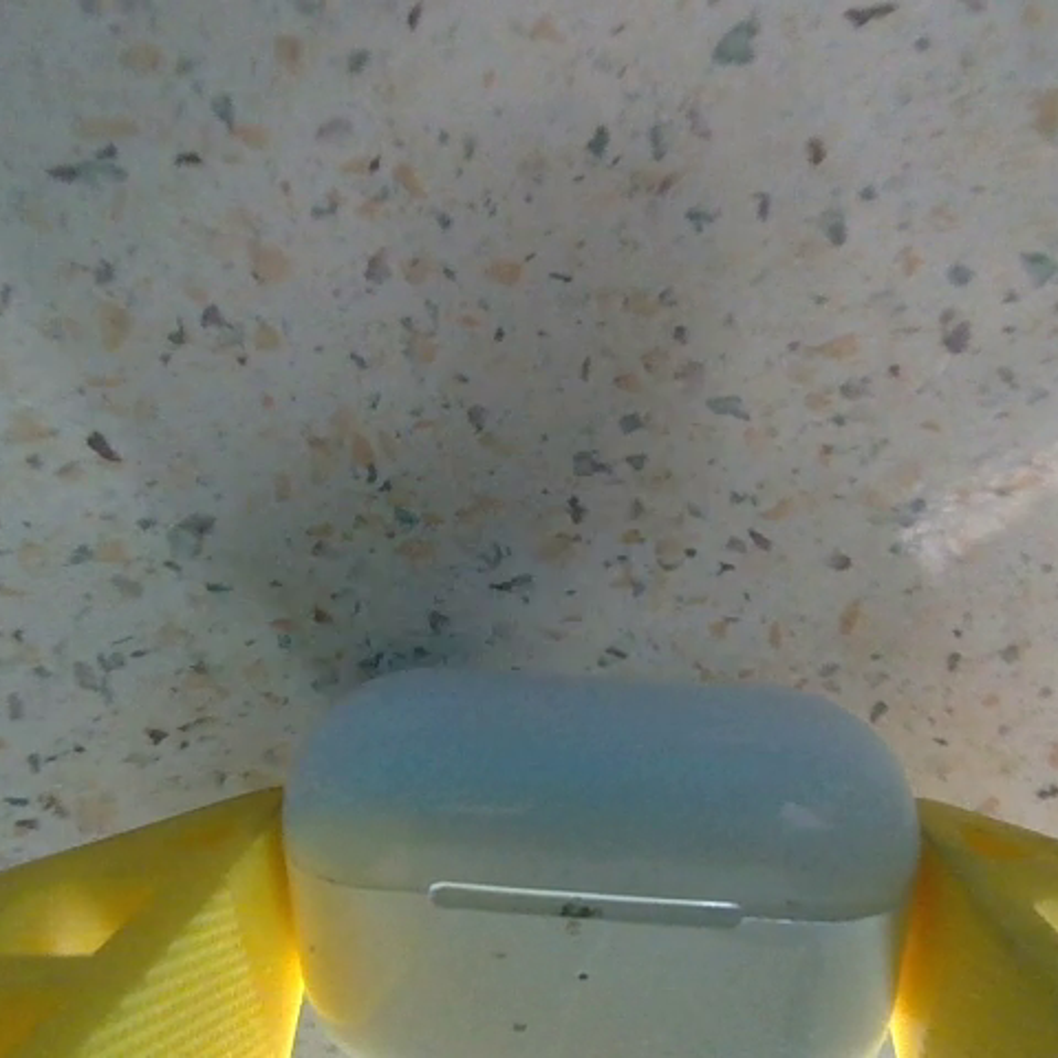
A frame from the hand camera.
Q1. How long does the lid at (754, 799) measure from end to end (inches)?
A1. ~2.1 inches

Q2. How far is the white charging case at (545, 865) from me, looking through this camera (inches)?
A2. ~2.7 inches

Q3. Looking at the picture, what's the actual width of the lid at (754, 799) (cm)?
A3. ~1.8 centimeters

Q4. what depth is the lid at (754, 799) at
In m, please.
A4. ~0.070 meters

